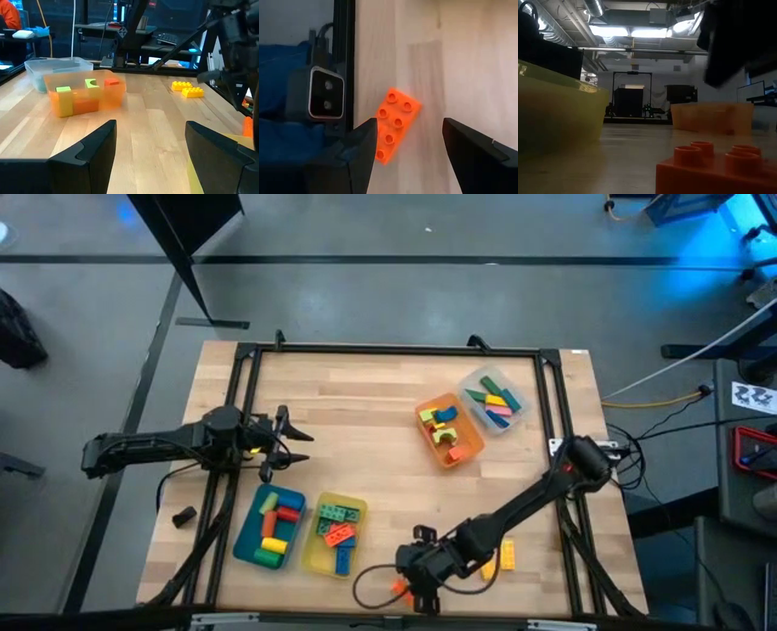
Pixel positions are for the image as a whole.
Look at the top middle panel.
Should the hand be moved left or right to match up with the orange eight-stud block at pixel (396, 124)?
left
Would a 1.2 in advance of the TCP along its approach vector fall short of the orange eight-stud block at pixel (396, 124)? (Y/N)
Y.
